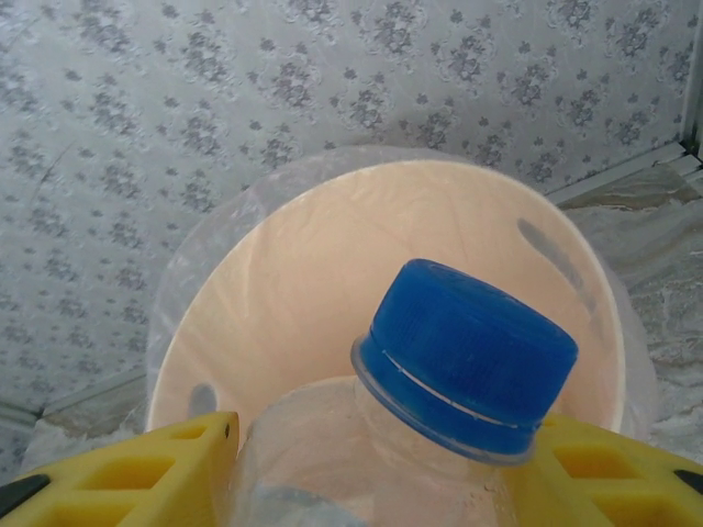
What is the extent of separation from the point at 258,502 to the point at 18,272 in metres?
0.668

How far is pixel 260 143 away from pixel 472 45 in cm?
24.8

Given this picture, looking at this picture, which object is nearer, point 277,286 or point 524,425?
point 524,425

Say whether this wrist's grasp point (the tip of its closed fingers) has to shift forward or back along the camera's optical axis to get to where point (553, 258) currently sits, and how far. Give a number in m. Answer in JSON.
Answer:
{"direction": "forward", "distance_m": 0.157}

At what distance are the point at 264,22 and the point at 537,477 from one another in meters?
0.430

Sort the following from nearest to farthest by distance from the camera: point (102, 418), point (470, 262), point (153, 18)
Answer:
point (470, 262) < point (153, 18) < point (102, 418)

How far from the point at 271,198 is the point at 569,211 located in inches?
16.54

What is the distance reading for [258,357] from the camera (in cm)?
34.5

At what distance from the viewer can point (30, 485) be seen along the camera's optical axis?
0.199ft

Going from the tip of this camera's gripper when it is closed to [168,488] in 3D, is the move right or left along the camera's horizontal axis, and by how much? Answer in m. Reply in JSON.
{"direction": "left", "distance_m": 0.028}

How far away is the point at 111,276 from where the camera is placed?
23.70 inches

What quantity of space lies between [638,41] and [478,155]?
0.656 ft

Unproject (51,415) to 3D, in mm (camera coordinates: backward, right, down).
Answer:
(-784, -558, 280)

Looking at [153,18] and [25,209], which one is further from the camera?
[25,209]

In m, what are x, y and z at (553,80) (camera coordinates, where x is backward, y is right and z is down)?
(-0.479, 0.225, -0.207)

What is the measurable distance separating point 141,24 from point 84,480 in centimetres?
42.7

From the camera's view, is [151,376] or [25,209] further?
[25,209]

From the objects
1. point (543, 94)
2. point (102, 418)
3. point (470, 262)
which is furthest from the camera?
point (102, 418)

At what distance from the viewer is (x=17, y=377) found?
747 millimetres

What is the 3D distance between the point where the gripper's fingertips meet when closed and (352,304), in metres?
0.301

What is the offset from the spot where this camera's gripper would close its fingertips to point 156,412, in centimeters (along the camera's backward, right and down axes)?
(-16.5, -12.0, 5.5)

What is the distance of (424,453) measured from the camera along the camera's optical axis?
6.5 centimetres

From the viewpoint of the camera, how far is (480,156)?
544 millimetres

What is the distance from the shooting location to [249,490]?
0.070 metres

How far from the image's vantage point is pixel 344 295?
386 millimetres

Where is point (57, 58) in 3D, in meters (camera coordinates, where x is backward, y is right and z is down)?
(-0.390, -0.271, -0.189)

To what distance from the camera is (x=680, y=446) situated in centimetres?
37.5
